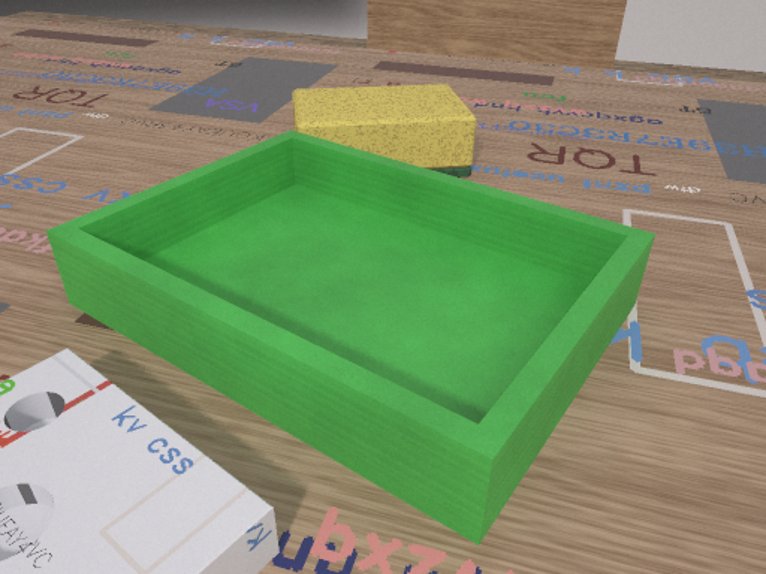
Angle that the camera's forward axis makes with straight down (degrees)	56°
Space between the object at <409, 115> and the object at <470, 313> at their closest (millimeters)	5 mm
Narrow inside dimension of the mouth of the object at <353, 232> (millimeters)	123 mm
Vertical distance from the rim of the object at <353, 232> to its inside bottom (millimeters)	26 mm
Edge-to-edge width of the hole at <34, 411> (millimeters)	16 mm
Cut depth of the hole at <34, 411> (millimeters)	11 mm
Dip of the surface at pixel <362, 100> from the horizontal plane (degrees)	0°
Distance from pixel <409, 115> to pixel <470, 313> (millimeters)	152 mm
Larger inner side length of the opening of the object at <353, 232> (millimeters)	175 mm
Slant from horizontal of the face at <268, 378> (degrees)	90°
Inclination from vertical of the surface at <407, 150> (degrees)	0°
